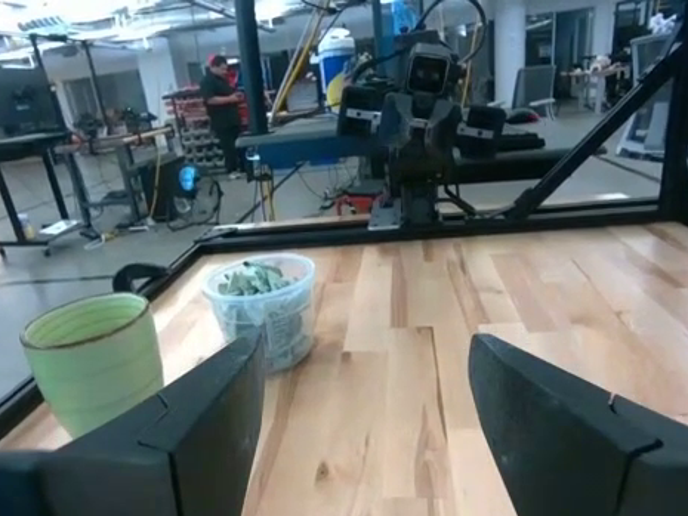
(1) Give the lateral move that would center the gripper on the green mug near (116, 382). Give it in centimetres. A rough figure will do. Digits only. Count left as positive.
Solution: +14
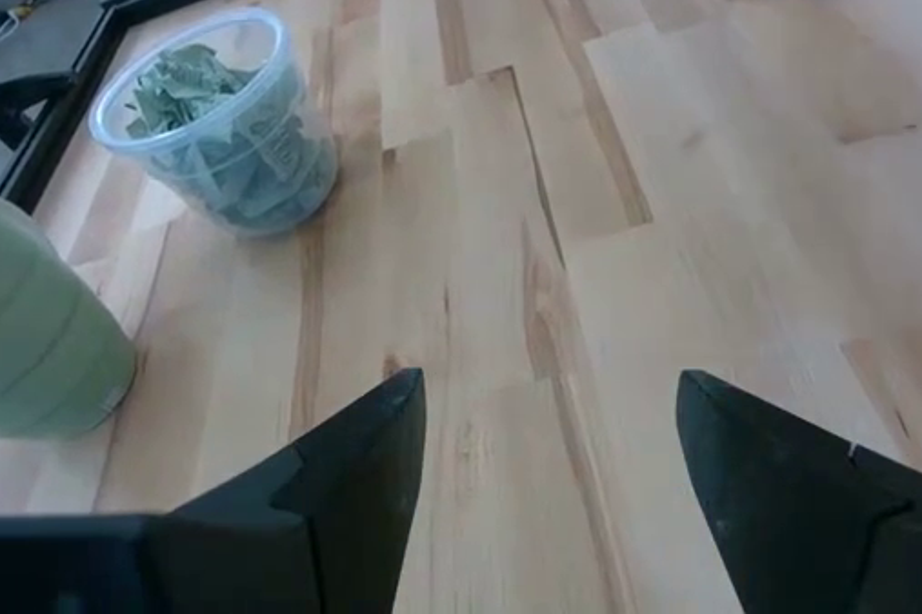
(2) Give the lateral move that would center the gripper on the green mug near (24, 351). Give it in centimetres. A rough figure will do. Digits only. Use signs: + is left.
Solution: +20
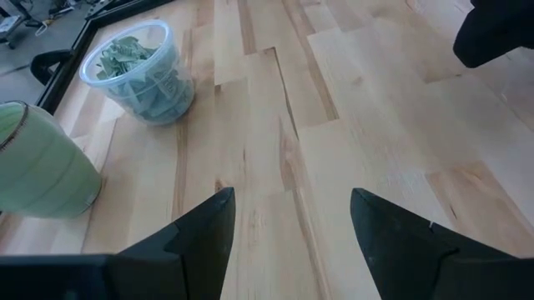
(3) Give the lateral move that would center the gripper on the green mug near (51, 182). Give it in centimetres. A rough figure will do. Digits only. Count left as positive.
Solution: +20
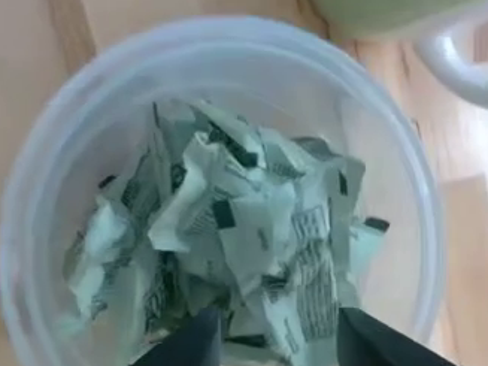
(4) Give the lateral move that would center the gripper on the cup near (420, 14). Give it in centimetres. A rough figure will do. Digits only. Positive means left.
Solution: -5
